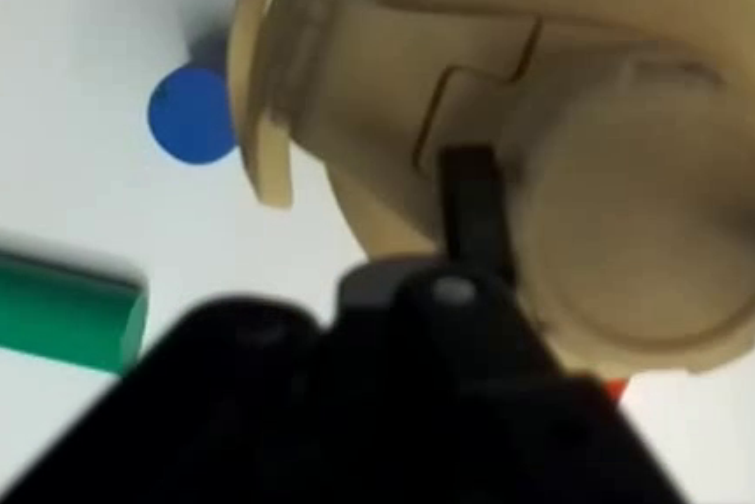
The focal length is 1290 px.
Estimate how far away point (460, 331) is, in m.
0.118
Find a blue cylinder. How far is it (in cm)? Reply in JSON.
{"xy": [190, 116], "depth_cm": 36.5}
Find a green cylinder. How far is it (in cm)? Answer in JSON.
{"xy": [48, 311], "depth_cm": 41.5}
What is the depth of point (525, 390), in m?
0.103
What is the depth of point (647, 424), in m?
0.443
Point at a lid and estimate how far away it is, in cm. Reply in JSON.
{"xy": [657, 225], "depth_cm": 15.9}
